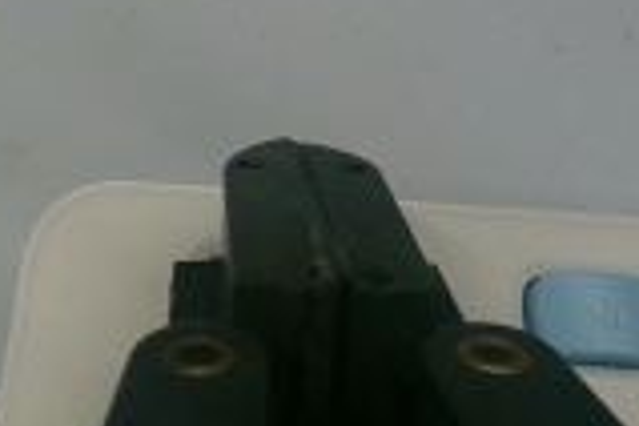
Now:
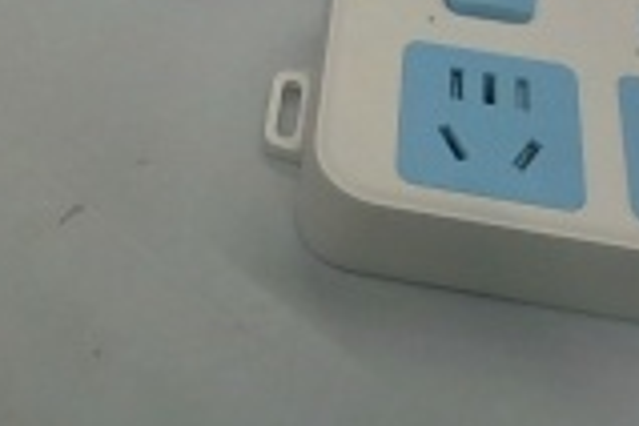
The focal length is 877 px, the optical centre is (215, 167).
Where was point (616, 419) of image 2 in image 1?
out of view
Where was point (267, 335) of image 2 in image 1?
out of view
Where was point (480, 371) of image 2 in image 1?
out of view
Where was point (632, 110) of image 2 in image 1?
out of view
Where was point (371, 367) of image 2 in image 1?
out of view
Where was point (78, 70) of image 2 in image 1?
out of view
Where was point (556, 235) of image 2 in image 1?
out of view
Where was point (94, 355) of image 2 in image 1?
out of view
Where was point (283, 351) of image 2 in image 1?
out of view
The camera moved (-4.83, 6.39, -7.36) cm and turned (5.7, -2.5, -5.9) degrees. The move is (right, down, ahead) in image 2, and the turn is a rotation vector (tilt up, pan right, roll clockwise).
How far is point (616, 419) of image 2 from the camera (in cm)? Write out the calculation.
Match in image 1: out of view, so can't triangulate
Depth ≈ 16.4 cm
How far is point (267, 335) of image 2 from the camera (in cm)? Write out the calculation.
Match in image 1: out of view, so can't triangulate
Depth ≈ 17.0 cm
